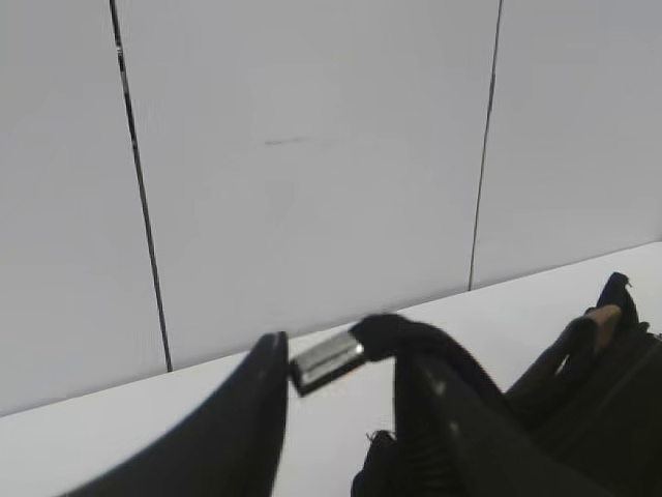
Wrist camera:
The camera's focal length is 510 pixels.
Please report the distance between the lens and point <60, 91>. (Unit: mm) I'd estimate 399 mm.
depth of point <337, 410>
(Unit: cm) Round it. I'd say 47 cm.
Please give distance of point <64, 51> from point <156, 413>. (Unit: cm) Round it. Somewhere around 32 cm.
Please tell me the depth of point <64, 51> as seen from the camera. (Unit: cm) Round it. Somewhere near 39 cm.
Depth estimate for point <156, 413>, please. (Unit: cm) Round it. 48 cm, roughly.
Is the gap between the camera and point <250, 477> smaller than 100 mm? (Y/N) Y
